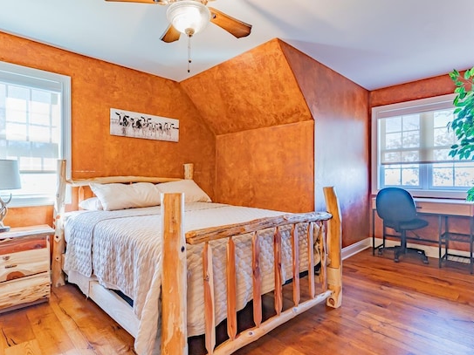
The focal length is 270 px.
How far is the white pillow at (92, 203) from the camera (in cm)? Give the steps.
Edges: (78, 204), (101, 204)
Actual size ≈ 24.4 cm
Size in pixels = 101 - 78 = 23 px
Distance = focal length * actual size / size in pixels = 270 * 24.4 / 23 = 286.4 cm
